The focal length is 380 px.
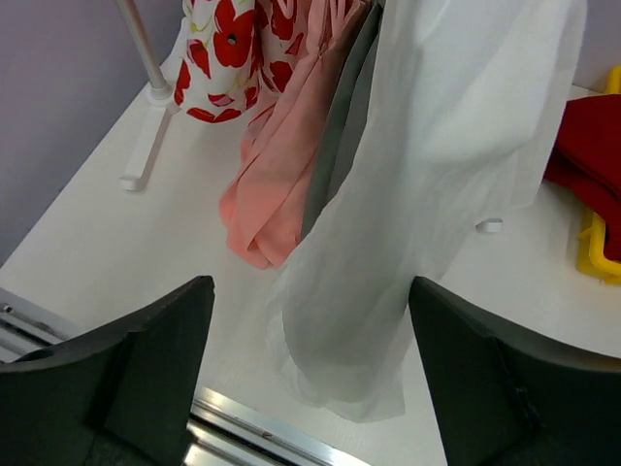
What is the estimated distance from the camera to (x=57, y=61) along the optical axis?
1.768ft

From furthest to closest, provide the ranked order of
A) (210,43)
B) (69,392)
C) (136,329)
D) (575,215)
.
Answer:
(575,215) → (210,43) → (136,329) → (69,392)

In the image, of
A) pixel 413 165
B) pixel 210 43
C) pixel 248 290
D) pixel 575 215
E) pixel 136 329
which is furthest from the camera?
pixel 575 215

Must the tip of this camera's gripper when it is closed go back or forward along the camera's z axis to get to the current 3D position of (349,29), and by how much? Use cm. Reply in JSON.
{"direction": "forward", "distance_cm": 13.3}

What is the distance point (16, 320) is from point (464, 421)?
0.608m

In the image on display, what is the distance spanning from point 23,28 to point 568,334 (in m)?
0.814

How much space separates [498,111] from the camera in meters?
0.111

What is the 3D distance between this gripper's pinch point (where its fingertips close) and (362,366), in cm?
5.4

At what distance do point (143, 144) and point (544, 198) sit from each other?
0.633 metres

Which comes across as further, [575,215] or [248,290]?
[575,215]

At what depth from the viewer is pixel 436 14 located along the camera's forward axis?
95mm

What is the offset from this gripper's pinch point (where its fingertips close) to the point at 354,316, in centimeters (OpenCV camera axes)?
(1.8, 1.3, 0.7)

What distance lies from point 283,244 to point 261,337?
0.128 metres

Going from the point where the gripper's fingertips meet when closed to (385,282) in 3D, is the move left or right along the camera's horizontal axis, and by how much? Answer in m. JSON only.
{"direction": "right", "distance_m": 0.029}

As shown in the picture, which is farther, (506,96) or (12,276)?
(12,276)

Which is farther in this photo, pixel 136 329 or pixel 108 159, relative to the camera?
pixel 108 159

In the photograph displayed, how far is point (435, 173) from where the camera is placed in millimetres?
116

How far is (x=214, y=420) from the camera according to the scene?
0.459m

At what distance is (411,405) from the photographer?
1.533ft

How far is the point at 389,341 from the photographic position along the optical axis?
163 millimetres

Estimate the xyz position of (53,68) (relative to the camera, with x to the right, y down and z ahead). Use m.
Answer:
(-0.372, -0.241, 0.536)

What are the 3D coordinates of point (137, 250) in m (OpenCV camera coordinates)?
(-0.254, 0.020, 0.542)

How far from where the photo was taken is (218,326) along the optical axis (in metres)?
0.503

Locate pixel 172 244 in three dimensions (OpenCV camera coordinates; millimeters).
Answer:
(-205, 10, 547)

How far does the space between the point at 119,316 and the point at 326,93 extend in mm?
396

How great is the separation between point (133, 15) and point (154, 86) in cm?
12.8

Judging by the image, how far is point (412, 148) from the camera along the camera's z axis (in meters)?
0.110
